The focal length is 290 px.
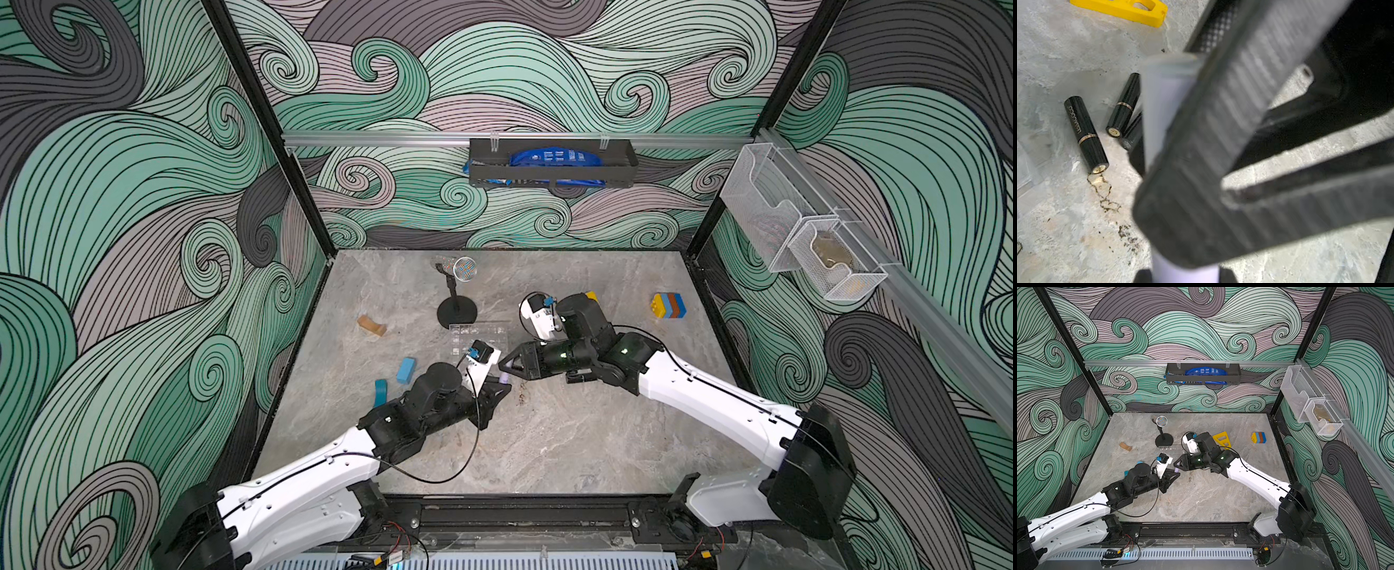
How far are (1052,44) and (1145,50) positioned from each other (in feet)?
0.382

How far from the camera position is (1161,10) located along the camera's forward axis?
0.422 meters

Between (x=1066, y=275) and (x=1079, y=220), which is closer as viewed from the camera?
(x=1066, y=275)

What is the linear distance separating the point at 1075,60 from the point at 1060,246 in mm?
204

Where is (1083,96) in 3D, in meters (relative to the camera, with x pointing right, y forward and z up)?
(-0.141, 0.325, 0.049)

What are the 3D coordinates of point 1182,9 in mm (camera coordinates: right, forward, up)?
(-39, 465, 202)

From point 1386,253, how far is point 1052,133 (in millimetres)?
389

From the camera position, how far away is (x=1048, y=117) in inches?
11.78

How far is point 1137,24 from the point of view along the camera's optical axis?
1.354ft

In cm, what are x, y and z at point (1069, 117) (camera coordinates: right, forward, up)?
(-14.3, 29.7, 2.4)

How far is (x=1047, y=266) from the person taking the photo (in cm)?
23.8

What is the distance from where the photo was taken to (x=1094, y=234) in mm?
260

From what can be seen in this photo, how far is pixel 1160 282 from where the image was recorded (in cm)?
6.6

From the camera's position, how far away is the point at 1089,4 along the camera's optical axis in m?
0.390

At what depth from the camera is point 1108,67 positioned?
0.357 metres

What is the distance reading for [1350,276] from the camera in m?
0.327

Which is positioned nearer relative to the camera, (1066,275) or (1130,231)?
(1066,275)

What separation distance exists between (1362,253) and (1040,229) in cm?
32.9

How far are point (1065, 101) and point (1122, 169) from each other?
3.89 inches

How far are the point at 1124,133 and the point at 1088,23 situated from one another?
17.8cm

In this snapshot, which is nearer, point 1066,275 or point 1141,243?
point 1066,275
